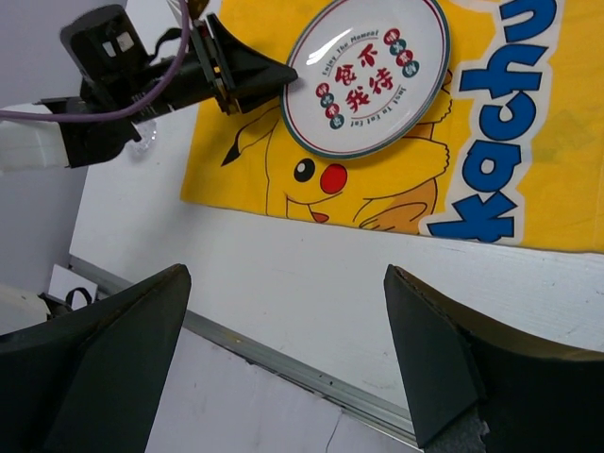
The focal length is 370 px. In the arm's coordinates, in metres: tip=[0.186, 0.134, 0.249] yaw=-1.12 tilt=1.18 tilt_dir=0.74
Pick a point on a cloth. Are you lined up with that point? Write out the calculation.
Cloth: at (500, 165)
Spot straight below the gripper: (442, 293)
Error right in the picture ≈ 0.058 m
Error up in the picture ≈ 0.111 m
Picture right, in the arm's axes = (cos(yaw), sin(yaw)) = (cos(-1.12), sin(-1.12)) = (0.436, -0.900)
Picture up, in the arm's axes = (-sin(yaw), cos(yaw)) = (0.900, 0.436)
Move = error right · picture right + error up · picture up = 0.058 · (0.436, -0.900) + 0.111 · (0.900, 0.436) = (0.125, -0.004) m
Target = tip + move = (0.186, 0.134) + (0.125, -0.004) = (0.311, 0.130) m
Length of the move = √(0.125² + (-0.004)²) = 0.125 m
Lined up (within 0.02 m)? 0.125 ≥ 0.02, so no
